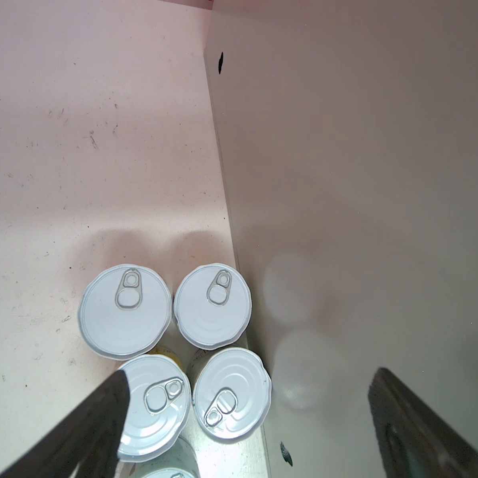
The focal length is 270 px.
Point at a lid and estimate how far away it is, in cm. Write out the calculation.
Location: (125, 309)
Endpoints: (93, 280), (156, 342)
Size in the image = sqrt((156 - 93)^2 + (342 - 280)^2) = 88 px
Actual size ≈ 7.3 cm
Distance = focal length * actual size / size in the image = 270 * 7.3 / 88 = 22.4 cm
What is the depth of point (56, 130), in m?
0.302
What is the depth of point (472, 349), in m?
0.094
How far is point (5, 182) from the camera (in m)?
0.276
